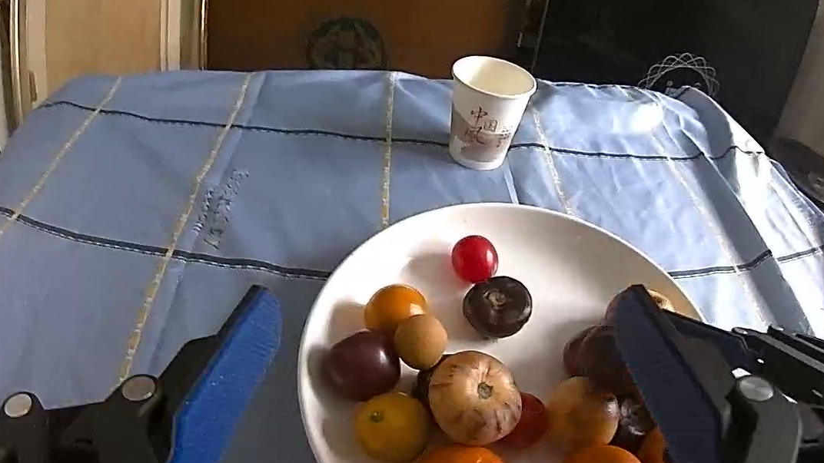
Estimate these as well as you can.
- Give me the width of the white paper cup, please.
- About 60 millimeters
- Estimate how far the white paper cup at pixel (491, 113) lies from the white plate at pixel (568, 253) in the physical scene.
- About 130 millimeters
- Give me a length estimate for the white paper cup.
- About 103 millimeters
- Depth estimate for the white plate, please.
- About 332 millimeters
